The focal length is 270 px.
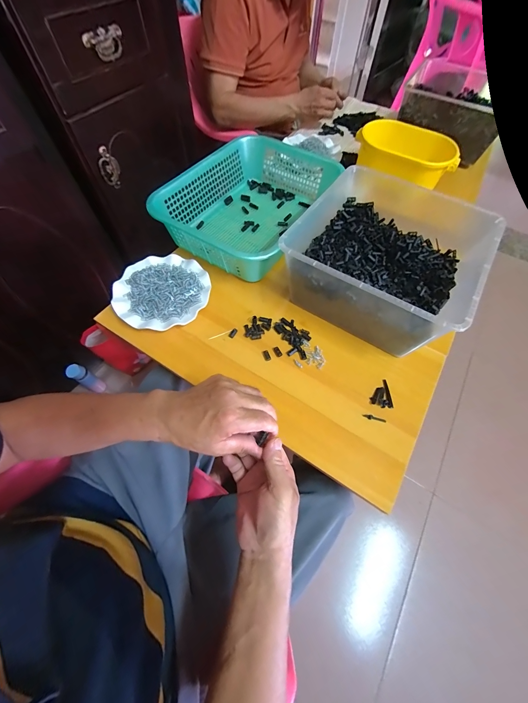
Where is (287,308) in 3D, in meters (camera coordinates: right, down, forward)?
(0.045, -0.086, 0.534)

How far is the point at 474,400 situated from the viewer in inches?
50.46

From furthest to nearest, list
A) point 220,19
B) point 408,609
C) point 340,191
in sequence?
point 408,609 → point 220,19 → point 340,191

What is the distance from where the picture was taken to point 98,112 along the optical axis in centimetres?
58.6

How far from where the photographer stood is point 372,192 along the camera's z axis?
29.05 inches

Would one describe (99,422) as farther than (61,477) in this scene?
No

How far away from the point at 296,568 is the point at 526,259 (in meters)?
1.771

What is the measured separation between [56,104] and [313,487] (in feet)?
2.807

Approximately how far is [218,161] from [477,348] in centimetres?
146.4

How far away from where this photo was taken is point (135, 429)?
12.00 inches

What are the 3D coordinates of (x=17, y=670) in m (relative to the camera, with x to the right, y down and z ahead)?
(-0.175, 0.227, 0.192)

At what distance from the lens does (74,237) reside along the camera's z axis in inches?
26.82

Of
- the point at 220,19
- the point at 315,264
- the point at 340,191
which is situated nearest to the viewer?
the point at 315,264

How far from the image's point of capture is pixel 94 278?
778mm

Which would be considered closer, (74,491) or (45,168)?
(74,491)

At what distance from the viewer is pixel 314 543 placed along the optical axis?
41.6cm

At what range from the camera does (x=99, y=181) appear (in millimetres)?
655

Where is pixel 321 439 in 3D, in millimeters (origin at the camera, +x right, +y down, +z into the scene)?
(91, 139, 425)

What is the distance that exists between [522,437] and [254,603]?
1.326m

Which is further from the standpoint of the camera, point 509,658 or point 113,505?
point 509,658

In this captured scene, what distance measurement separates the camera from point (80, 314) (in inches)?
31.92

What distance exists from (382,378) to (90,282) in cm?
80.7

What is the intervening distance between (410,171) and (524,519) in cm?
121.6
